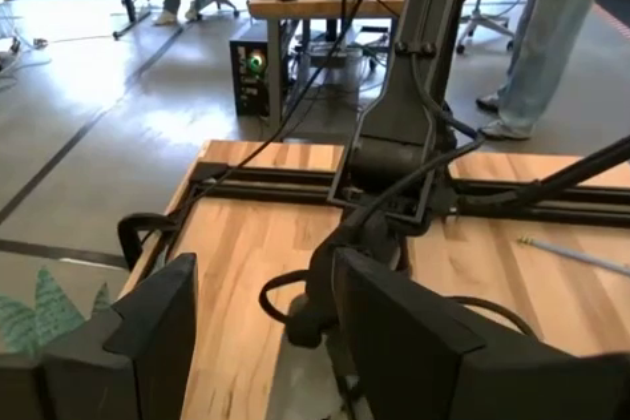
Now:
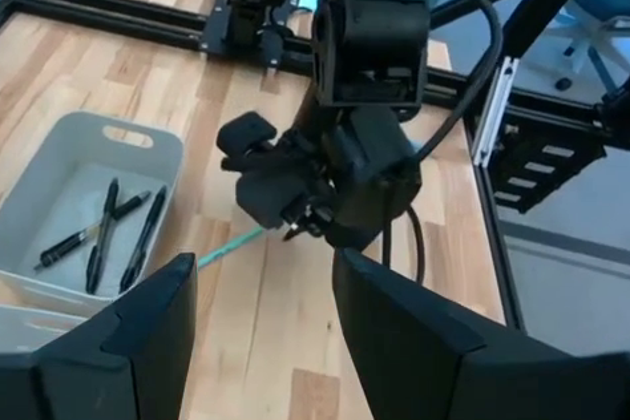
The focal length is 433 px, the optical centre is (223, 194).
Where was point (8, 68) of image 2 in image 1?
[206, 250]
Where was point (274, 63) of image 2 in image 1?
[453, 210]
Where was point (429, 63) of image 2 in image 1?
[614, 183]
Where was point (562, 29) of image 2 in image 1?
out of view
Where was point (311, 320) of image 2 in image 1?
out of view
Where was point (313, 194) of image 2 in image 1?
hidden
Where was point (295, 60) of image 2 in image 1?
[473, 204]
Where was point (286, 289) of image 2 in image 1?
out of view
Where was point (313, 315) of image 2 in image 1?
out of view
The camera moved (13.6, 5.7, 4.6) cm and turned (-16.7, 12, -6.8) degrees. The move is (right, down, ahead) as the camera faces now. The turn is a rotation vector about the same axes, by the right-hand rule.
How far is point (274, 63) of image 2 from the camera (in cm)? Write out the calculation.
Same point in image 1: (453, 210)
Lens distortion: small
Without the rotation = (453, 210) rotated by (16.7, -12, 6.8) degrees = (355, 106)
Shift in x = 355 - 274 = 81 px
Pixels from centre = 355 - 223 = 132 px
Depth = (focal length * move right - pixels from centre * move ahead) / shift = (433 * 13.6 - 132 * 4.6) / 81 = (5888.8 - 607.2) / 81 = 5281.6 / 81 = 65.2 cm
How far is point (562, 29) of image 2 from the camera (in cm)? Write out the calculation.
Same point in image 1: out of view, so can't triangulate
Depth by eye ≈ 230.9 cm
